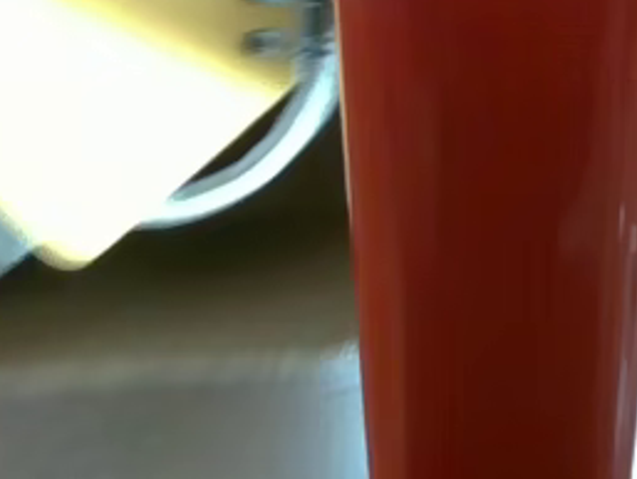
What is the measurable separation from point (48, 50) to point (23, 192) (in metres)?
0.028

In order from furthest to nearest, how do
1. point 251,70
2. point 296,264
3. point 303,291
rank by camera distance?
1. point 296,264
2. point 303,291
3. point 251,70

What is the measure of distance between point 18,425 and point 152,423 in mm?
44

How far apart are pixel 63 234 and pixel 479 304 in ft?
0.402

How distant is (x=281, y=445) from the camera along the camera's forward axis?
0.902ft

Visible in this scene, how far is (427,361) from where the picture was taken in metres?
0.060

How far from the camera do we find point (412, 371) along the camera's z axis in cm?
6.1

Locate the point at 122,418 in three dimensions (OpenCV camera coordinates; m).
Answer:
(-0.063, 0.059, 0.279)

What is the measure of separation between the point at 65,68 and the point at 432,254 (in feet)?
0.361

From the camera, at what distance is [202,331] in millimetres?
171

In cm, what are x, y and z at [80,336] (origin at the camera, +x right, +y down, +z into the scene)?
(-4.7, 2.0, 17.7)

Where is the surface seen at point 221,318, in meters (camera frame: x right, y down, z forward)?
(-0.019, 0.017, 0.176)

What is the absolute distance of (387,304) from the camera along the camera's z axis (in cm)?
6.0

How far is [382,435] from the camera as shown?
0.212 feet

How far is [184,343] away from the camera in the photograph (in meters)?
0.166

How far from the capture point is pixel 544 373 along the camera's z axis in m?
0.059

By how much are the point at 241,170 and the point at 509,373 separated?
0.369 ft

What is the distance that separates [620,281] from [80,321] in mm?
148

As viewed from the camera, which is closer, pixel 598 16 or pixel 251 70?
pixel 598 16

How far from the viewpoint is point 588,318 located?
57mm

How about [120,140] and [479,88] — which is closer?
[479,88]

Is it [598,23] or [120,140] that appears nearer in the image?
[598,23]

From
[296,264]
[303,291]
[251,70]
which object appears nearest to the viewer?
[251,70]
